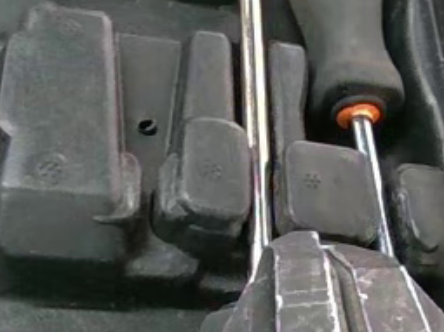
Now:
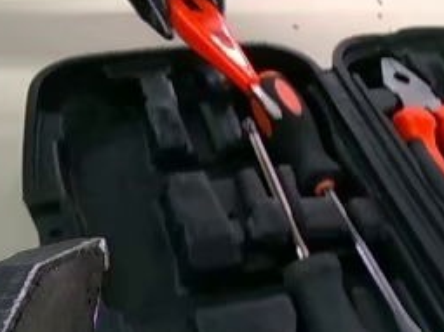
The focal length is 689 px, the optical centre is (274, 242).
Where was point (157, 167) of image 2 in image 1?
out of view
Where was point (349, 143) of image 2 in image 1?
[436, 33]
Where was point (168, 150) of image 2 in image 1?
out of view
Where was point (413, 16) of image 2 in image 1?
out of view
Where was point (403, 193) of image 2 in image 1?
out of view
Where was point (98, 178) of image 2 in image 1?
out of view
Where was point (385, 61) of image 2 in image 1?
out of view
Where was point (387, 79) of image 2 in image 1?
out of view
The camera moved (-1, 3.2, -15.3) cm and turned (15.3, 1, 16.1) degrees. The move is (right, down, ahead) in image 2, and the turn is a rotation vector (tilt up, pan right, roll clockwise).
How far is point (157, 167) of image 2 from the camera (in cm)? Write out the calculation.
Match in image 1: out of view, so can't triangulate
Depth by eye ≈ 30.9 cm
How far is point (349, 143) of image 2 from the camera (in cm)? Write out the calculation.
Match in image 1: (436, 33)
Lens distortion: small
Corrected for the turn = (436, 33) rotated by (-15.3, -1, -16.1) degrees = (380, 189)
Parallax in y = 189 - 143 = 46 px
Pixels from centre = 189 - 242 = -53 px
Depth = (focal length · move down - pixels from centre · move ahead) / parallax = (689 · 3.2 - (-53) · (-15.3)) / 46 = (2204.8 - 810.9) / 46 = 1393.9 / 46 = 30.3 cm
